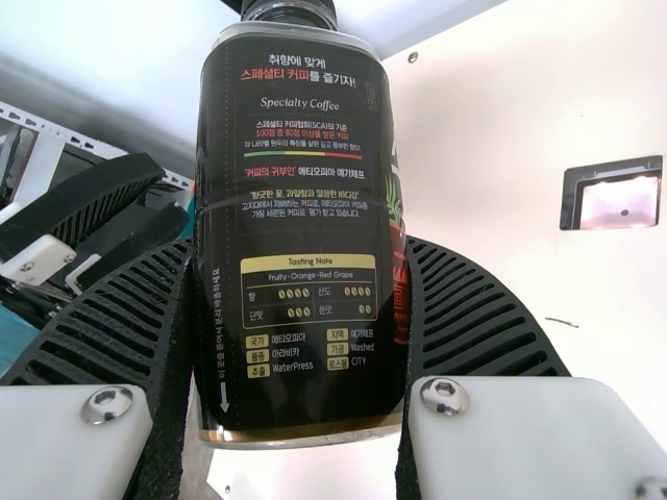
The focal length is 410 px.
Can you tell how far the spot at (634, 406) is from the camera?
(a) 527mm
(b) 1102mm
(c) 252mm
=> (c)
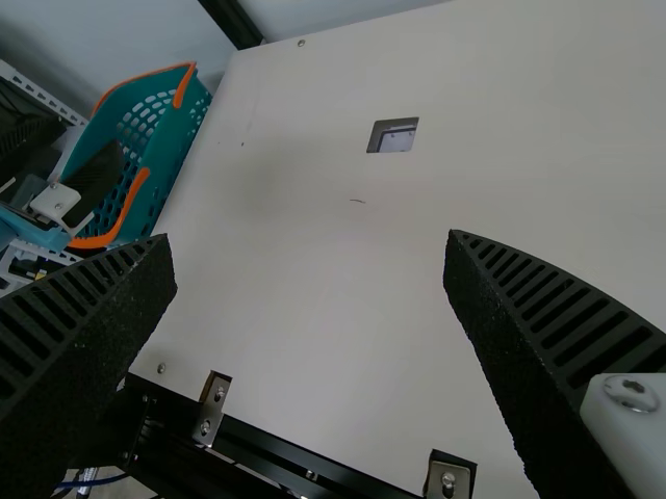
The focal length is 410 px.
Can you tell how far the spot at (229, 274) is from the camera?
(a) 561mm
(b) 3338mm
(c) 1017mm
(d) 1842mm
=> (a)
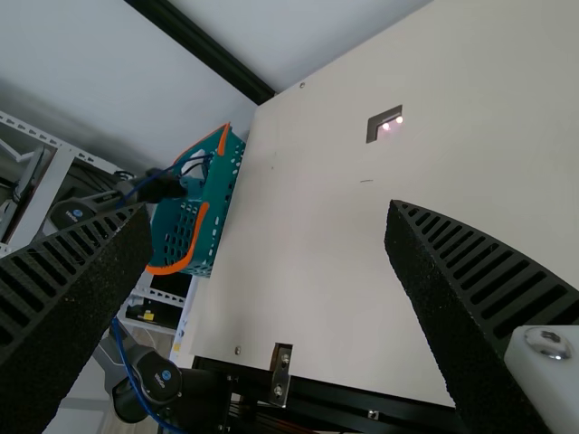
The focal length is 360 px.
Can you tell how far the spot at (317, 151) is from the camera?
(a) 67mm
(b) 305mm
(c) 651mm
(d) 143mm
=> (c)
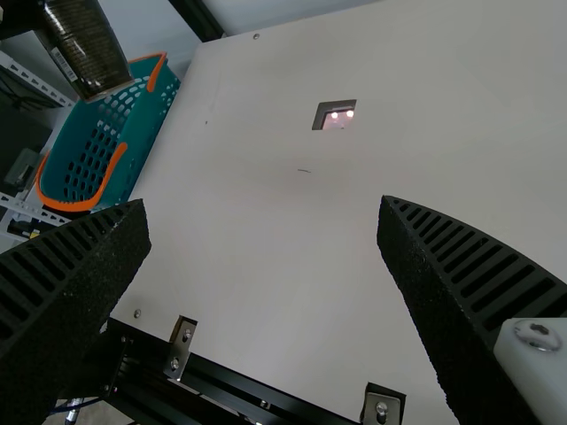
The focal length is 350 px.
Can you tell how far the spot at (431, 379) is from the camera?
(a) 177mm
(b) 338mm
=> (b)
